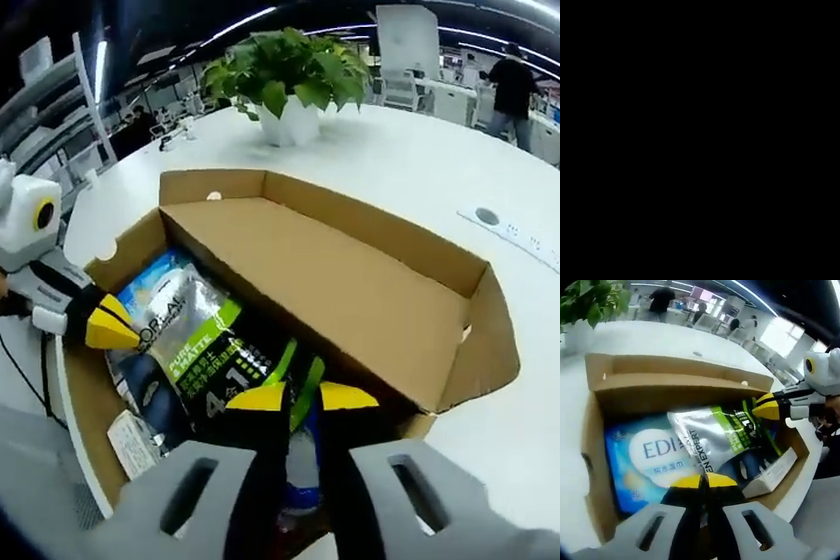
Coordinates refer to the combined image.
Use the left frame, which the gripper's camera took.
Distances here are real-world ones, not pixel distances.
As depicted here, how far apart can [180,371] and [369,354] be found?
0.119m

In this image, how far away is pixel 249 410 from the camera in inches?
3.21

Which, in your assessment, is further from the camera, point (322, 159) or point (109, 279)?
point (322, 159)

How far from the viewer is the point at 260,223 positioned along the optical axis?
0.772 feet

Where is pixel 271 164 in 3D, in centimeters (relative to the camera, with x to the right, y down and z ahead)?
(-2.1, -23.9, 46.7)

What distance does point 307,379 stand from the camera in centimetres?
11.8

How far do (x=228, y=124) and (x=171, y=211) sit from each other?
2.935 feet

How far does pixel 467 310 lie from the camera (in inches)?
5.96

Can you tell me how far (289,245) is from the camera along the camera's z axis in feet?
0.653

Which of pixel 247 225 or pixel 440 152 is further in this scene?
pixel 440 152

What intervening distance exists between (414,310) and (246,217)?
17.9 centimetres

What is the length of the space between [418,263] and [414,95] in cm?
311.8

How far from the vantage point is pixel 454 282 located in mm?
180

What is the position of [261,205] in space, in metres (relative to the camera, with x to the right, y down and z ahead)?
(-0.024, -0.095, 0.300)

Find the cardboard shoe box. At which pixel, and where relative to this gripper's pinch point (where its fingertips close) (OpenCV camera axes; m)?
(475, 338), offset (0.084, -0.020, -0.027)

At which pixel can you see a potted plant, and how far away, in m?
(288, 71), 0.350 m

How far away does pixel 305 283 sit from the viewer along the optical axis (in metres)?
0.148

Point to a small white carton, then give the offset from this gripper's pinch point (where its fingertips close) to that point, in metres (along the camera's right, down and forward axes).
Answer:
(134, 441), offset (-0.115, 0.047, -0.018)

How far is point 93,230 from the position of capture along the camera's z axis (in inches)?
19.99
